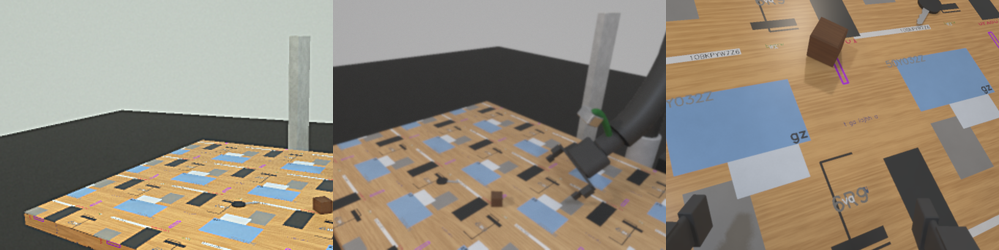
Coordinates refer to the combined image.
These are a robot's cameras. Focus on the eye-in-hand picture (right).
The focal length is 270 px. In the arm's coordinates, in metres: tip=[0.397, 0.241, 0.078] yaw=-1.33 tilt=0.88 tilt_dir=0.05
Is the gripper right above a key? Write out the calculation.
Key: pixel (927, 8)
Spot straight below the gripper: (803, 224)
Error right in the picture ≈ 0.123 m
Error up in the picture ≈ 0.238 m
Picture right, in the arm's axes = (cos(yaw), sin(yaw)) = (cos(-1.33), sin(-1.33)) = (0.238, -0.971)
Picture up, in the arm's axes = (-sin(yaw), cos(yaw)) = (0.971, 0.238)
Move = error right * picture right + error up * picture up = 0.123 * (0.238, -0.971) + 0.238 * (0.971, 0.238) = (0.260, -0.063) m
Target = tip + move = (0.397, 0.241) + (0.260, -0.063) = (0.657, 0.178) m
Distance to move = sqrt(0.260^2 + (-0.063)^2) = 0.268 m
Lined up (within 0.02 m)? 0.268 >= 0.02, so no
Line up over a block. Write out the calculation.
Block: pixel (826, 41)
Spot straight below the gripper: (803, 224)
Error right in the picture ≈ 0.008 m
Error up in the picture ≈ 0.140 m
Picture right, in the arm's axes = (cos(yaw), sin(yaw)) = (cos(-1.33), sin(-1.33)) = (0.238, -0.971)
Picture up, in the arm's axes = (-sin(yaw), cos(yaw)) = (0.971, 0.238)
Move = error right * picture right + error up * picture up = 0.008 * (0.238, -0.971) + 0.140 * (0.971, 0.238) = (0.138, 0.026) m
Target = tip + move = (0.397, 0.241) + (0.138, 0.026) = (0.535, 0.267) m
Distance to move = sqrt(0.138^2 + 0.026^2) = 0.140 m
Already lined up (within 0.02 m)? 0.140 >= 0.02, so no
